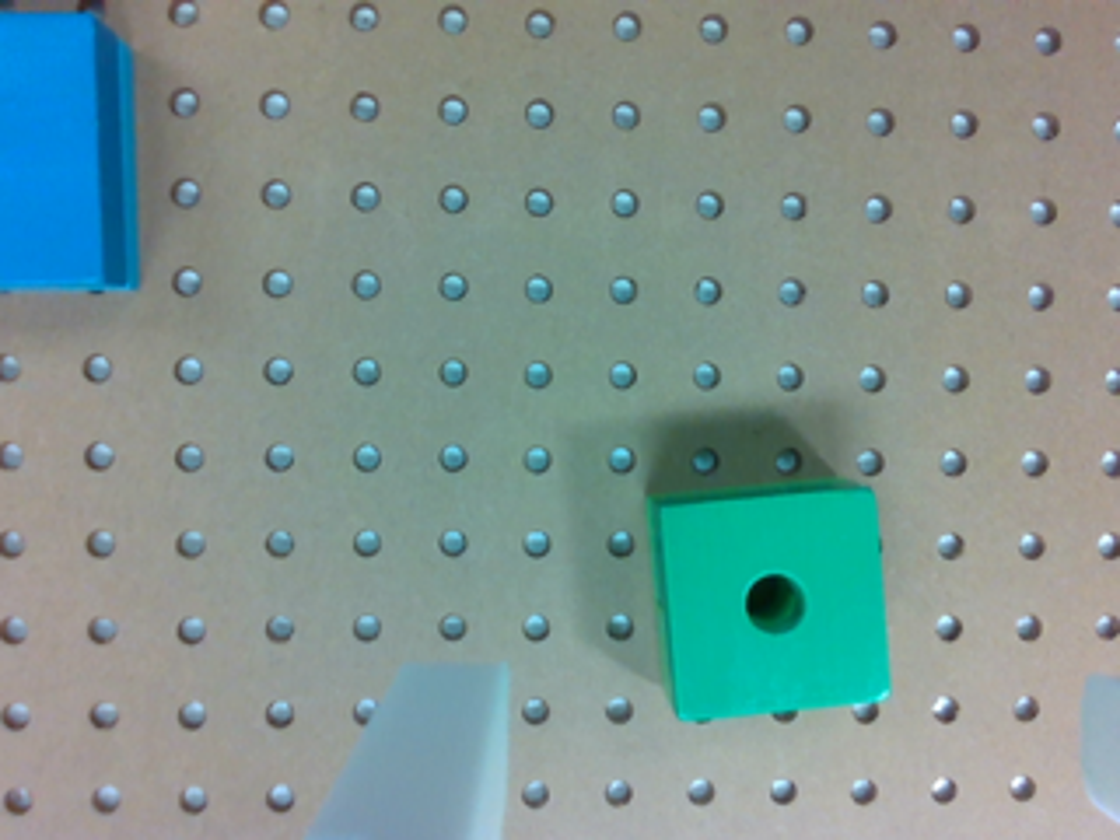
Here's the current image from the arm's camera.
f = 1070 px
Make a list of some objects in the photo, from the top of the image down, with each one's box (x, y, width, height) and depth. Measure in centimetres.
blue block: [0, 10, 140, 280]; 27.4 cm
green cube block: [648, 480, 241, 241]; 30.2 cm

